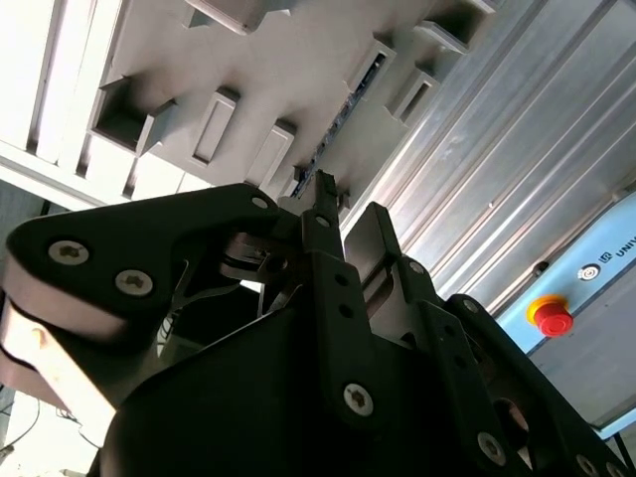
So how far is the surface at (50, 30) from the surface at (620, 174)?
44.8 cm.
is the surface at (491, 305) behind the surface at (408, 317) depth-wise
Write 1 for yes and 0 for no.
1
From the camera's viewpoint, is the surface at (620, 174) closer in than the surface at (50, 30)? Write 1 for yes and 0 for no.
0
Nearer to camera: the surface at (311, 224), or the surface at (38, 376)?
The surface at (38, 376).
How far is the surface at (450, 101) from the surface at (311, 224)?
22.3 cm.
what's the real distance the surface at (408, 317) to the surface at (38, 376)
8.5 cm.
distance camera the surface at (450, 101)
29.1 cm.
